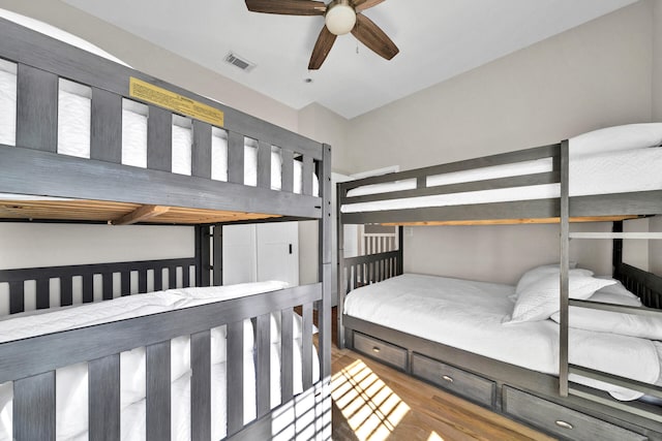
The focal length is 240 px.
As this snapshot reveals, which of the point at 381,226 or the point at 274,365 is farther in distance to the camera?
the point at 381,226

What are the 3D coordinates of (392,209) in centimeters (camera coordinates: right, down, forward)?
(48, -9, 191)

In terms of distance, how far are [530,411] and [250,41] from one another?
3.41 m

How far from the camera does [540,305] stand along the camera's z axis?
1.39 meters

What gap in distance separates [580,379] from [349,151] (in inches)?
136

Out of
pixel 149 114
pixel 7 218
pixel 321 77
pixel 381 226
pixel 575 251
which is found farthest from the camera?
pixel 381 226

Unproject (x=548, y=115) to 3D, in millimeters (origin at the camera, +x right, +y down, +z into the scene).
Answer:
(2035, -986, 2273)

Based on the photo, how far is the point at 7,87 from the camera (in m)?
0.53

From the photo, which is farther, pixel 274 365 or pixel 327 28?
pixel 327 28

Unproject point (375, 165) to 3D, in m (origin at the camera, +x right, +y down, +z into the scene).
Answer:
(0.66, -0.81, 3.58)

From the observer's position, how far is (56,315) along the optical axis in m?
0.88

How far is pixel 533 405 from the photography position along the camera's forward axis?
1308mm

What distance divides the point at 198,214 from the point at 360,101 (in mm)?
2878

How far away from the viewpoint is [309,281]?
3436 millimetres

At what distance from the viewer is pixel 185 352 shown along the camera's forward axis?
2.72 ft

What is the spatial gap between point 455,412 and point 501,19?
2.99 meters

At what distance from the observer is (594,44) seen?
2.06 meters

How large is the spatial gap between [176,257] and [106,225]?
1.82 ft

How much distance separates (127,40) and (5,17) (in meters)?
2.18

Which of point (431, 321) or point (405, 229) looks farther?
point (405, 229)

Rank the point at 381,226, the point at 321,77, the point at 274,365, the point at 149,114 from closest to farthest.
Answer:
the point at 149,114 → the point at 274,365 → the point at 321,77 → the point at 381,226

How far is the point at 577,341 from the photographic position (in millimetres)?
1215

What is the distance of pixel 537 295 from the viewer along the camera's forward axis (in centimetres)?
142
